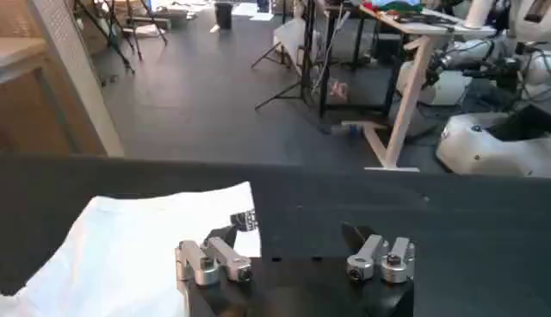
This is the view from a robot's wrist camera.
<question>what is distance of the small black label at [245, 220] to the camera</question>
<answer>Its depth is about 0.30 m.</answer>
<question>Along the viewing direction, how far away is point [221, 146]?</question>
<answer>Around 1.85 m.</answer>
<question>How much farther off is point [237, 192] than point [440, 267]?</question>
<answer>It's 0.07 m farther away.</answer>
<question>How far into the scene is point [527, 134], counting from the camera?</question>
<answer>Maybe 1.59 m.</answer>
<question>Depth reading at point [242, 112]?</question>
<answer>Depth: 2.24 m.</answer>
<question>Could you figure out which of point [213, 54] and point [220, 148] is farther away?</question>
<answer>Point [213, 54], it's more distant.</answer>
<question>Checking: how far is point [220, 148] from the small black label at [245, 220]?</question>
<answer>Just about 1.57 m.</answer>
